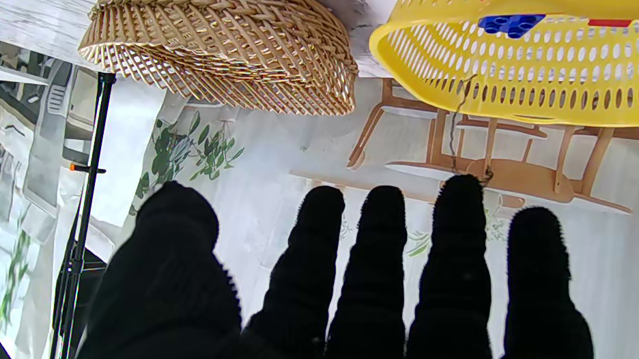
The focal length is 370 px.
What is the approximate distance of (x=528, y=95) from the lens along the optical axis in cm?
26.4

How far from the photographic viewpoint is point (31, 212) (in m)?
1.66

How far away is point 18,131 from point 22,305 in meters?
0.83

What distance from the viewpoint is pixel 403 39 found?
0.22 m

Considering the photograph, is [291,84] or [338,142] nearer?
[291,84]

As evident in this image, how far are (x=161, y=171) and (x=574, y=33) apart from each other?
1075 millimetres

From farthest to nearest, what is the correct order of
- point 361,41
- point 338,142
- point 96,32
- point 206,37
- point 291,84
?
1. point 338,142
2. point 291,84
3. point 361,41
4. point 96,32
5. point 206,37

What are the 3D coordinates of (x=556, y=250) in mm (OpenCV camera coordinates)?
(70, 21, 104)

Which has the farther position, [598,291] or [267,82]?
[598,291]

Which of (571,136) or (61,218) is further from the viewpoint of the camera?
(61,218)

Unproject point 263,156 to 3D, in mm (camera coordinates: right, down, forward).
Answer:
(-129, -55, 906)

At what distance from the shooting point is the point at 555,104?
0.25m

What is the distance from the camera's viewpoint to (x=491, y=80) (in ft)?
0.90

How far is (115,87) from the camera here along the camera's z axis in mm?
1354

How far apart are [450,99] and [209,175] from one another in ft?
2.63

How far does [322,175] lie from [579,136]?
0.50m

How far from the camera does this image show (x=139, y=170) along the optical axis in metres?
1.23

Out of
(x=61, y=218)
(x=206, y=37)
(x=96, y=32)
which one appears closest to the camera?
(x=206, y=37)

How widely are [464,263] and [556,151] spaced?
0.63m

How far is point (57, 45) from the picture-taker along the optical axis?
2.457ft

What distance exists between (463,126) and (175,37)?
1.811 ft

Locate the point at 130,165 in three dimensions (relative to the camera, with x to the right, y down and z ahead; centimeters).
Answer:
(-60.5, -4.6, 126.3)

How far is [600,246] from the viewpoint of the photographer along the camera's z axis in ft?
1.87
